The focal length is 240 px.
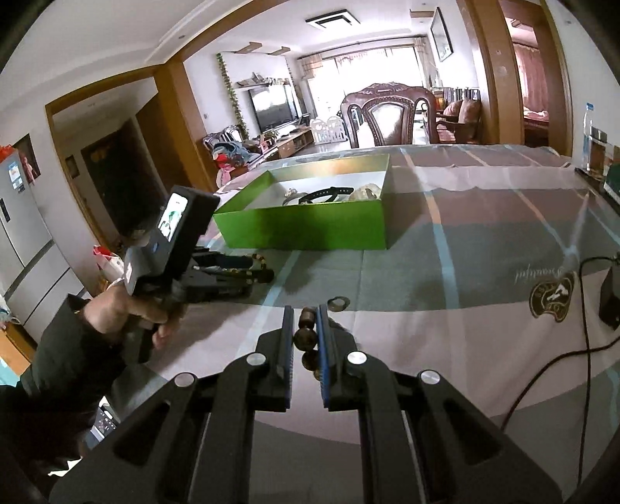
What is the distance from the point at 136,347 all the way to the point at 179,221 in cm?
15.2

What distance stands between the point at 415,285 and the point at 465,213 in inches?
7.16

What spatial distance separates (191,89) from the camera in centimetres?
257.9

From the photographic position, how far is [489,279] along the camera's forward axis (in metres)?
0.208

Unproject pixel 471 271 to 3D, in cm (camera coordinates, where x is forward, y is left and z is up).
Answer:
(22.7, -18.9, -2.2)

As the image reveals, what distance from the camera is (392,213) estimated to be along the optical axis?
0.369 metres

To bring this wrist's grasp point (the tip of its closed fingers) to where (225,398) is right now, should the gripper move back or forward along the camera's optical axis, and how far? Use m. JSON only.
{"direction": "back", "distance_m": 0.075}

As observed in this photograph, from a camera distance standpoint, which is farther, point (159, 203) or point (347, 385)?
point (159, 203)

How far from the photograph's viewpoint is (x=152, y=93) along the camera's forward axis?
253.8 centimetres

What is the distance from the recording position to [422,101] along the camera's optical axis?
794 millimetres

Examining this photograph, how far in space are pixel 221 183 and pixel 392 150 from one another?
9.646 feet

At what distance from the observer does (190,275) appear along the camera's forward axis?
207mm

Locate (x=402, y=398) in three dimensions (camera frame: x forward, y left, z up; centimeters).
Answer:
(6.0, -3.0, -4.6)

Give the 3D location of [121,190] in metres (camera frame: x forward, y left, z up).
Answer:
(3.494, 3.591, 1.203)

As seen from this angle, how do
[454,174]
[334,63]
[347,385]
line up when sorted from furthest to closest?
[334,63], [454,174], [347,385]

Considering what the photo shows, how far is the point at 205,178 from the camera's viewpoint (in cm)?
314.4

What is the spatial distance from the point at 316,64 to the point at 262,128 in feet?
8.529

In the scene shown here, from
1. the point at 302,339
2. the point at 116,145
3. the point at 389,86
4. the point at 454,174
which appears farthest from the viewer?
the point at 116,145

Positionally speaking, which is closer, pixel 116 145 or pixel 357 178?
pixel 357 178

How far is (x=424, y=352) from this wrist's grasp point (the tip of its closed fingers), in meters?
0.123

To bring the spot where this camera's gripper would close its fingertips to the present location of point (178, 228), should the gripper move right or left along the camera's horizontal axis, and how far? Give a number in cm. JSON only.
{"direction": "left", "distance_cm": 11.3}

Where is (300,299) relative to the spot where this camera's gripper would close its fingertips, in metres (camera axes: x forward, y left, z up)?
(0.143, 0.009, -0.019)

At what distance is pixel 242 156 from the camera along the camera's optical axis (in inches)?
117.48

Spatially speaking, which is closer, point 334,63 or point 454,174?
point 454,174

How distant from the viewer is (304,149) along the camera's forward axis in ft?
14.853

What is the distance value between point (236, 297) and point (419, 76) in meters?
6.129

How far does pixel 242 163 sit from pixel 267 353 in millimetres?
3267
